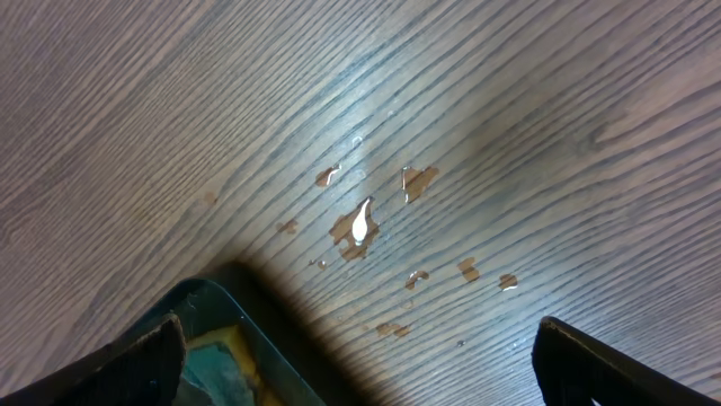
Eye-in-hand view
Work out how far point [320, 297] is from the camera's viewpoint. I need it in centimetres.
26.7 centimetres

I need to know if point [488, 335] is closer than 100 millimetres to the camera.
no

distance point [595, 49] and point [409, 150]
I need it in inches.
4.6 inches

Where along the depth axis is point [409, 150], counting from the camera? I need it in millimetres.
231 millimetres

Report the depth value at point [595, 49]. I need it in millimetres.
200 millimetres

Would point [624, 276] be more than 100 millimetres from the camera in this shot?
yes

